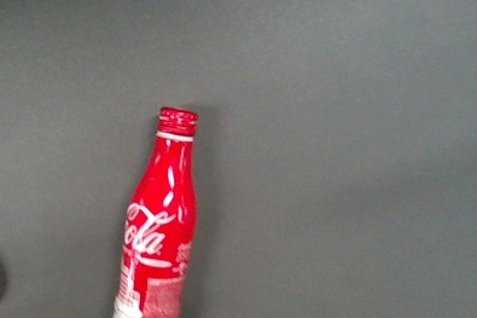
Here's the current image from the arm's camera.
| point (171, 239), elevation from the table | 5.2 cm |
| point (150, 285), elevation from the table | 5.1 cm |
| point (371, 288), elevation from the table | 0.0 cm |
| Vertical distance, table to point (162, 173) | 4.2 cm |
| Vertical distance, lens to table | 36.8 cm |
